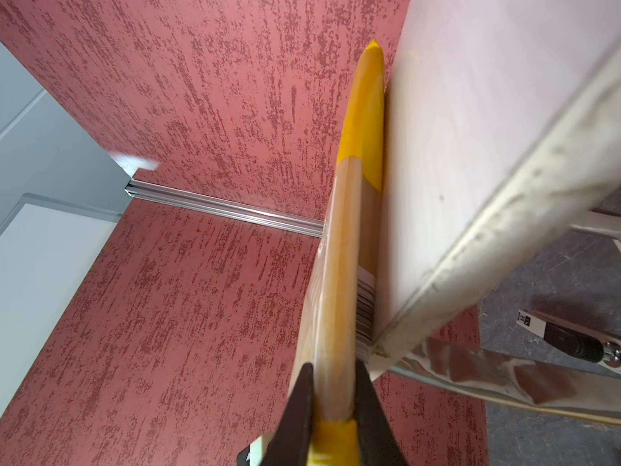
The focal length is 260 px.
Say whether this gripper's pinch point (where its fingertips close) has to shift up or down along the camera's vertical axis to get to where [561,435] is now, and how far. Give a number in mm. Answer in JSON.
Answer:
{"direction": "down", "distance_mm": 218}

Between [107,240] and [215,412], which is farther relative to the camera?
[107,240]

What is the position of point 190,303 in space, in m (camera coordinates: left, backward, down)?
(0.282, -0.651, 0.155)

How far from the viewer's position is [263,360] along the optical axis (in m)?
0.603

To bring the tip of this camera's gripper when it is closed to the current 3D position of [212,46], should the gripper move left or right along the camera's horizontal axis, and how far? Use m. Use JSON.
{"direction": "left", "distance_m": 0.136}

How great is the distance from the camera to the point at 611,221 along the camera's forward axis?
240 millimetres

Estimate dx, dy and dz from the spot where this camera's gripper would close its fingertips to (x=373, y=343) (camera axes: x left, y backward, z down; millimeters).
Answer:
(-20, -10, -7)

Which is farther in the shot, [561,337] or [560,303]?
[560,303]

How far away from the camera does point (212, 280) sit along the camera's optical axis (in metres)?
0.674

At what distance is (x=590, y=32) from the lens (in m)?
0.030

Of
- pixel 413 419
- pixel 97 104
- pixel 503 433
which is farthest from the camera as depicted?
pixel 413 419

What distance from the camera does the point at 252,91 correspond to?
1.327ft

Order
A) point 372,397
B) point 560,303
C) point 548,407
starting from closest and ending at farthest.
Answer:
1. point 372,397
2. point 548,407
3. point 560,303

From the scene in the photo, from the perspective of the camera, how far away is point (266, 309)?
64.9 centimetres

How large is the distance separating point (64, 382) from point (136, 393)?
0.146 meters

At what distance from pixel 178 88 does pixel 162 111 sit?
76 mm

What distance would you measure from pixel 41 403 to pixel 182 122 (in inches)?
23.25

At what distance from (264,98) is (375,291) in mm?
383

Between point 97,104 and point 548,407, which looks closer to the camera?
point 548,407

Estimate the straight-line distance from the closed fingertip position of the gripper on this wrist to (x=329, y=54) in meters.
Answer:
0.351

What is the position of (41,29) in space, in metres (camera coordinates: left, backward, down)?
(0.382, -0.397, -0.273)

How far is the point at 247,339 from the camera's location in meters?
0.620

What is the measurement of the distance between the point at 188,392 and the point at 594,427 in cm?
67.1

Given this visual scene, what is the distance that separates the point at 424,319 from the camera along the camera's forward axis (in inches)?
3.08

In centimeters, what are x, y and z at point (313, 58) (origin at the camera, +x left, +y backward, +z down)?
(-0.5, -33.8, -21.3)

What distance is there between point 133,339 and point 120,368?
0.175 ft

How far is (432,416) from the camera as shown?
0.561 m
